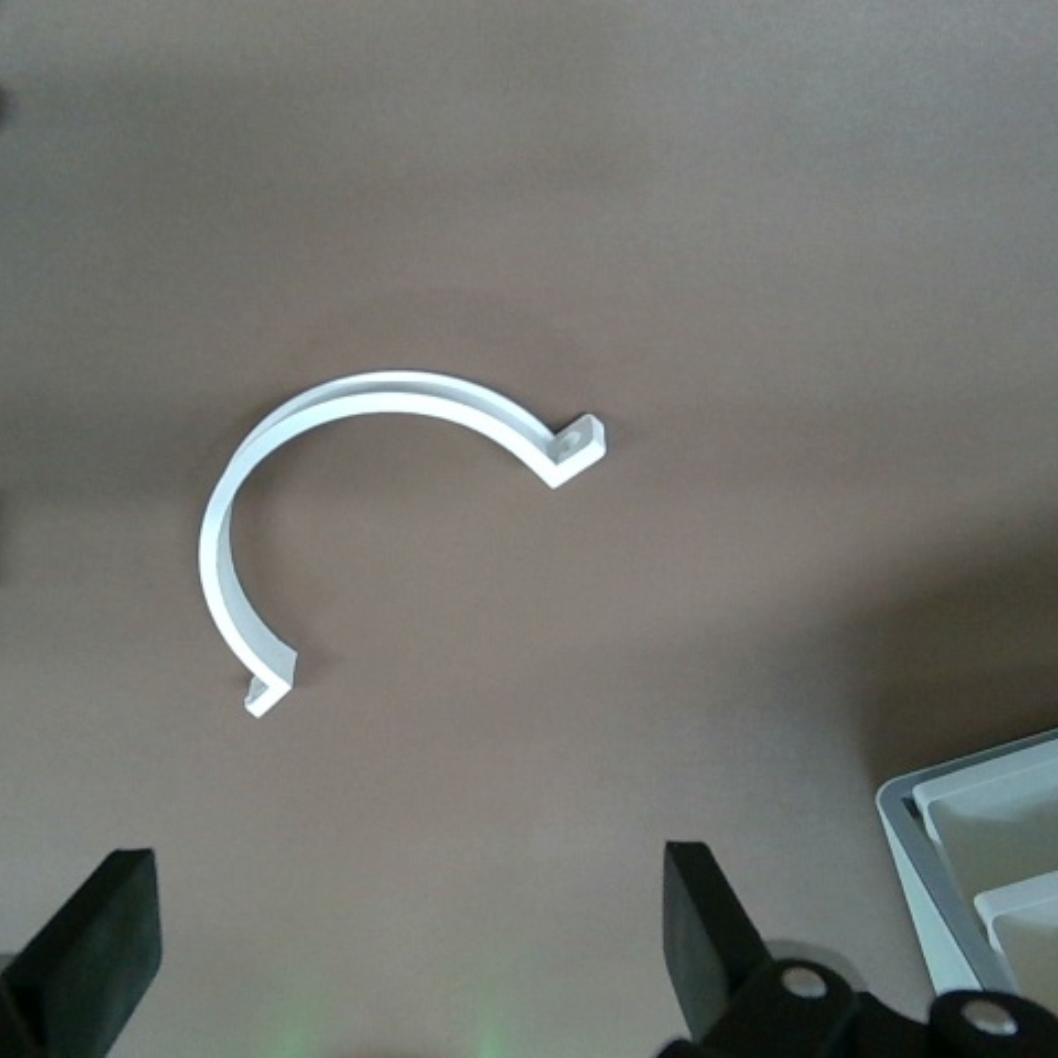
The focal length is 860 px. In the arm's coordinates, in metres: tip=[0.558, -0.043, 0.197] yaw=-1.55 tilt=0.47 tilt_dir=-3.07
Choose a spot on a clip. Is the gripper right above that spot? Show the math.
Clip: at (322, 406)
Spot straight below the gripper: (427, 424)
Gap right in the picture ~ -0.037 m
Gap up in the picture ~ 0.017 m
Picture right, in the arm's axes = (cos(yaw), sin(yaw)) = (cos(-1.55), sin(-1.55)) = (0.021, -1.000)
Picture up, in the arm's axes = (-sin(yaw), cos(yaw)) = (1.000, 0.021)
Move = gap right * picture right + gap up * picture up = -0.037 * (0.021, -1.000) + 0.017 * (1.000, 0.021) = (0.016, 0.037) m
Target = tip + move = (0.558, -0.043) + (0.016, 0.037) = (0.574, -0.006) m
Distance to move = sqrt(0.016**2 + 0.037**2) = 0.040 m
Lined up (within 0.02 m)? 0.040 >= 0.02, so no
